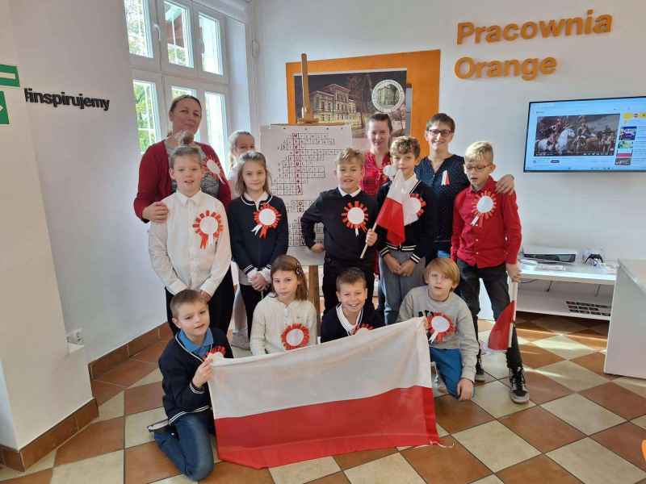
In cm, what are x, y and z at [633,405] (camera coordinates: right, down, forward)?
(162, 85, 230)

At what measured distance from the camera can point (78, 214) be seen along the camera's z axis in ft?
8.31

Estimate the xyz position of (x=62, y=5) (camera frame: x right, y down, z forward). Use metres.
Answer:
(-1.41, -1.29, 2.39)

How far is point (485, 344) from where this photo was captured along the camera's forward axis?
301 centimetres

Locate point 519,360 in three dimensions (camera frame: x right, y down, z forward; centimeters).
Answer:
(108, 65, 242)

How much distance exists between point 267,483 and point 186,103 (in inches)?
80.8

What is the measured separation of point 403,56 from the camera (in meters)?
3.81

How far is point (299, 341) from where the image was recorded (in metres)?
2.15

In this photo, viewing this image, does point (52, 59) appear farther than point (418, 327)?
Yes

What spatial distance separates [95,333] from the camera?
2.70m

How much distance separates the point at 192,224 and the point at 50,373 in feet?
3.05

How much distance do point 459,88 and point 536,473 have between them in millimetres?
2949

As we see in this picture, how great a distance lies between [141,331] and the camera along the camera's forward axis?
3076 millimetres

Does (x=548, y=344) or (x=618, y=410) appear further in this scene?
(x=548, y=344)

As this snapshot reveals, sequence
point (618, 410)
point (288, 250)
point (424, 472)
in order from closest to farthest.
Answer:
point (424, 472)
point (618, 410)
point (288, 250)

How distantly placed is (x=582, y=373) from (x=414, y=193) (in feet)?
4.93

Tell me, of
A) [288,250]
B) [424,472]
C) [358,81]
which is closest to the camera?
[424,472]

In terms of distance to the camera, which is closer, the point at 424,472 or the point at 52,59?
the point at 424,472

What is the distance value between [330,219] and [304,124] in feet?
2.73

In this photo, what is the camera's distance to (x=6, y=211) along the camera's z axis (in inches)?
70.9

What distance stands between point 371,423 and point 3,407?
1.58m

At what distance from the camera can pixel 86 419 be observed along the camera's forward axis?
2.22 meters

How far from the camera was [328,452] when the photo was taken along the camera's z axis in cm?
193
